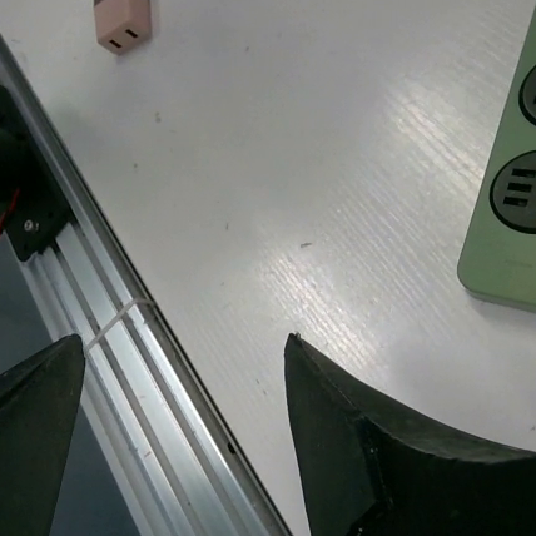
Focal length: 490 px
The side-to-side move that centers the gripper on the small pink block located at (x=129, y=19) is 0.051 meters left.
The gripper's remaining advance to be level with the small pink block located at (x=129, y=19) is 0.322 meters.
